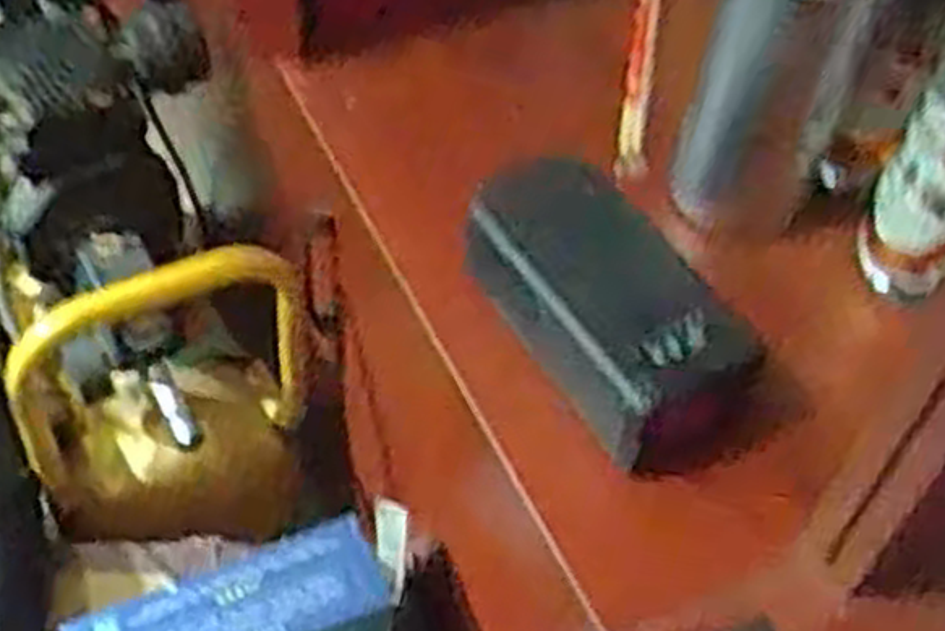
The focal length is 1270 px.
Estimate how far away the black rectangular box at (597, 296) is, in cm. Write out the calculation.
Opposite edges: (484, 183), (722, 437)
True size ≈ 17.8 cm
Size in pixels = √((722 - 484)² + (437 - 183)²) = 348 px
Depth = focal length · true size / size in pixels = 1270 · 17.8 / 348 = 65.0 cm
